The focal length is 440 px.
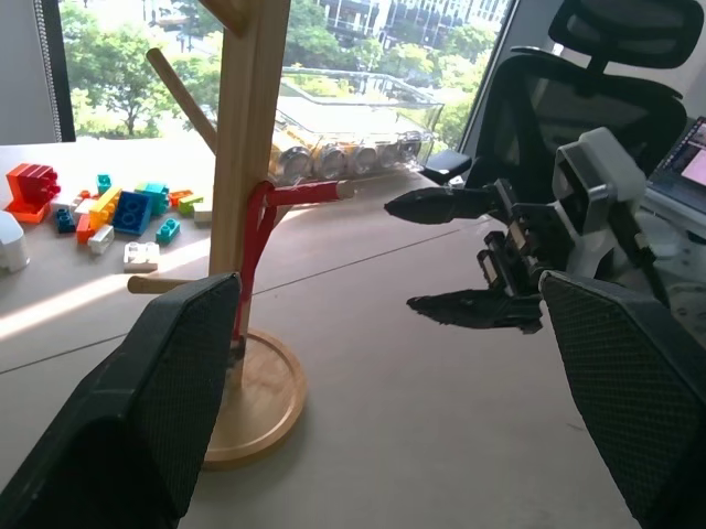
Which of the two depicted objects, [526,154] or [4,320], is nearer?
[4,320]

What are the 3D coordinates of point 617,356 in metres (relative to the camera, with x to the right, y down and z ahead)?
(0.045, 0.015, 0.073)

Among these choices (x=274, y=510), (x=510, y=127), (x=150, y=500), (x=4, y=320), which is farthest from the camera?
(x=510, y=127)

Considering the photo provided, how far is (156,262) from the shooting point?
1.436 feet

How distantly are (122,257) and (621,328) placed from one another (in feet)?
1.53

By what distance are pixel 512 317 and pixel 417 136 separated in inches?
21.01

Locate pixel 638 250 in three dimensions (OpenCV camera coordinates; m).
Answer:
(0.150, -0.008, 0.226)

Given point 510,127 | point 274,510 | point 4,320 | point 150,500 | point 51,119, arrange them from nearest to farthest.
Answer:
1. point 150,500
2. point 274,510
3. point 4,320
4. point 51,119
5. point 510,127

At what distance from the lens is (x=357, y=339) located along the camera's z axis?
0.42 meters

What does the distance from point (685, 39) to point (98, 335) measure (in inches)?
47.49

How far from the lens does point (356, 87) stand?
84.9 cm

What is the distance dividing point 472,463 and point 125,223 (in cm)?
42.1

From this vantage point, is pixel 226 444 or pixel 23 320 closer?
pixel 226 444

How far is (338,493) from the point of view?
0.947 ft

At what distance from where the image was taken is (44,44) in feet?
2.27

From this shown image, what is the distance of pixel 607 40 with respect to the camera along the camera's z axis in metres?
0.96

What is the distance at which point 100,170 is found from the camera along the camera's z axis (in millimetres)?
555

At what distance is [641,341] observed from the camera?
0.07 m

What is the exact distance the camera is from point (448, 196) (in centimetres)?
29.3

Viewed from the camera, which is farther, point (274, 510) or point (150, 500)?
point (274, 510)

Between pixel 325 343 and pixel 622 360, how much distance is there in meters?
0.34

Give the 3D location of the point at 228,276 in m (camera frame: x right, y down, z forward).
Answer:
(-0.028, 0.002, 0.098)
